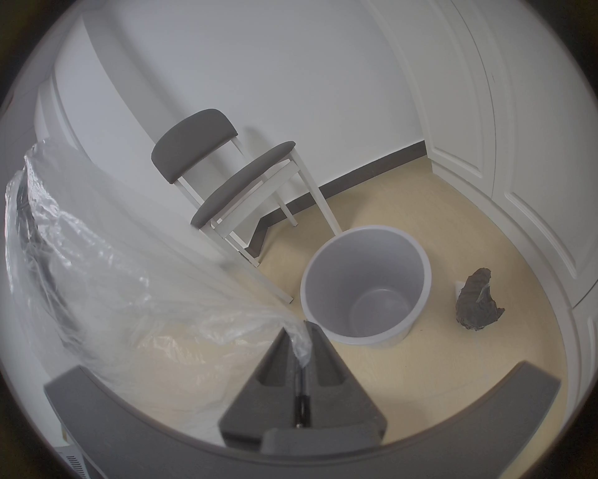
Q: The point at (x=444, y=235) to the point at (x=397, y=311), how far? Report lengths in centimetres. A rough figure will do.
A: ~30 centimetres
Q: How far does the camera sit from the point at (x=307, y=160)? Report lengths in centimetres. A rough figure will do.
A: ~85 centimetres
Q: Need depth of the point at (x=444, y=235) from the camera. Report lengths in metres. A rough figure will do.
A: ~0.42 metres
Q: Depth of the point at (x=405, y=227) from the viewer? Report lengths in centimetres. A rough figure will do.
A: ~53 centimetres
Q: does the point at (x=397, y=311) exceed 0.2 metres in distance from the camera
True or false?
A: true
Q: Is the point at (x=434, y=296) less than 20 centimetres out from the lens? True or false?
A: false
